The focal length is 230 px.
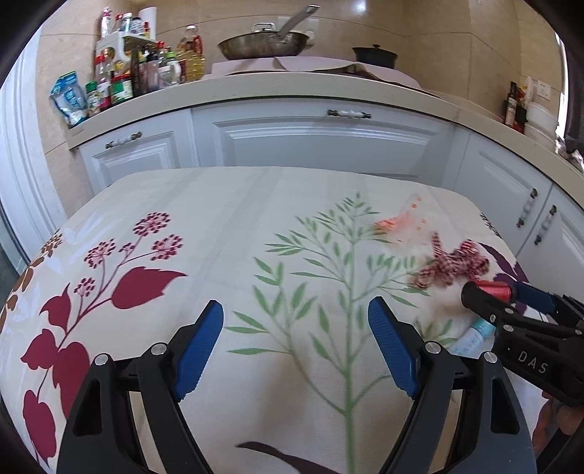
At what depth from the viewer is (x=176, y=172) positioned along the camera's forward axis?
1.277ft

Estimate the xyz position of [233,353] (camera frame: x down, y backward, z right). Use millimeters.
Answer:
(74, -137, -42)

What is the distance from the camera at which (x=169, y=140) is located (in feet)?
1.512

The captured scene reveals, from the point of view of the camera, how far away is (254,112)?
470 mm

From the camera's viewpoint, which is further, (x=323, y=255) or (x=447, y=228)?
(x=447, y=228)

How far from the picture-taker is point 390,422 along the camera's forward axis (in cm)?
9.8

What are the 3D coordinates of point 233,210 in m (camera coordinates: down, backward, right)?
(-0.044, -0.272, -0.077)

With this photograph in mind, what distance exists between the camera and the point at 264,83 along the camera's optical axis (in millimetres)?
414

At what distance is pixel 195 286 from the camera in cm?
18.0

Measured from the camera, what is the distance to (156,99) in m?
0.377

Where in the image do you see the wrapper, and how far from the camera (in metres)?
(401,222), 0.258 metres

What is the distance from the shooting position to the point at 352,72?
1.568 ft

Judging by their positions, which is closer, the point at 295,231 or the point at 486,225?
the point at 295,231

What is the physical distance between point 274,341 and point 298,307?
34mm

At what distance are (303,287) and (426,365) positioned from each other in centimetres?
12.7

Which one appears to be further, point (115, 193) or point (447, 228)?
point (115, 193)

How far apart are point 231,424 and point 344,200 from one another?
10.95 inches

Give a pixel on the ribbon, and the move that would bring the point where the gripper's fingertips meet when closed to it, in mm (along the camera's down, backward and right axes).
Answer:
(452,266), offset (-14, -43, 150)

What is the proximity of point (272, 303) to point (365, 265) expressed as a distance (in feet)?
0.303
